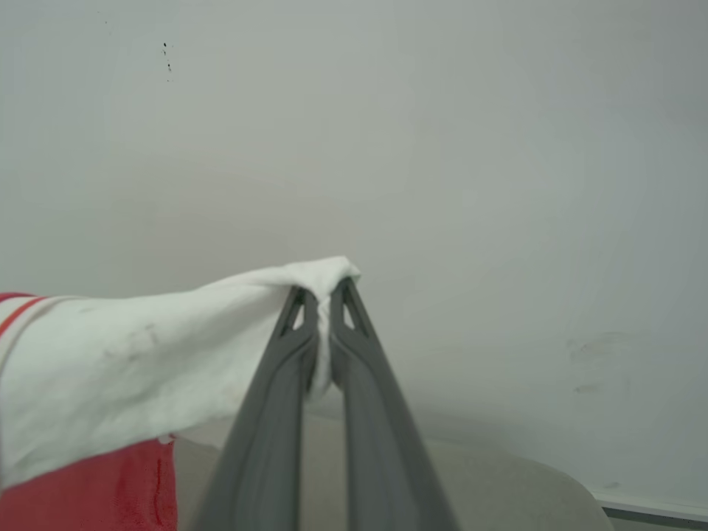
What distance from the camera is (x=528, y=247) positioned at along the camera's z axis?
53.0cm

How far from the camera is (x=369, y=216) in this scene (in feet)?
1.754

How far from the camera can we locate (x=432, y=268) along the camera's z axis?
563 millimetres

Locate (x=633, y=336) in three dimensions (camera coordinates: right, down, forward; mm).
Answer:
(425, 109, 578)

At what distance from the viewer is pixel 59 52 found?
1.518 ft

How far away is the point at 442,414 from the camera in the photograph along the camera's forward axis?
2.347ft

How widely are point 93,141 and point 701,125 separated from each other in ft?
2.704

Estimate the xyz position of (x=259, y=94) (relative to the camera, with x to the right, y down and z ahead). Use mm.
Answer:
(-127, -232, 470)

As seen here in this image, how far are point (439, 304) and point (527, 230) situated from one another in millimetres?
168

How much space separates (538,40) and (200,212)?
507 mm

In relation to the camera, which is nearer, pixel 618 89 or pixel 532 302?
pixel 618 89

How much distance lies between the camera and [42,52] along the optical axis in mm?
464

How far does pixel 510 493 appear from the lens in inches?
19.68

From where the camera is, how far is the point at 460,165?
48.9cm

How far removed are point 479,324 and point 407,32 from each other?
1.420ft

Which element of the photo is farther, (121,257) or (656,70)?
(121,257)

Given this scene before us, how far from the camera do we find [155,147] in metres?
0.519

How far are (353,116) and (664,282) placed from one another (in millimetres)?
492

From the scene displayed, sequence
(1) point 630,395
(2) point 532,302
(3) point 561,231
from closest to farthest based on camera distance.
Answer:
1. (3) point 561,231
2. (2) point 532,302
3. (1) point 630,395

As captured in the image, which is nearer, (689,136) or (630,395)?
(689,136)

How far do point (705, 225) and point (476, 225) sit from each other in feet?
0.941

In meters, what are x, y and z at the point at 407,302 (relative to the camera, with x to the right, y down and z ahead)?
(0.086, 0.060, 0.599)

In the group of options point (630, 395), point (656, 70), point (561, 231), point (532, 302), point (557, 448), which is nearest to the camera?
point (656, 70)
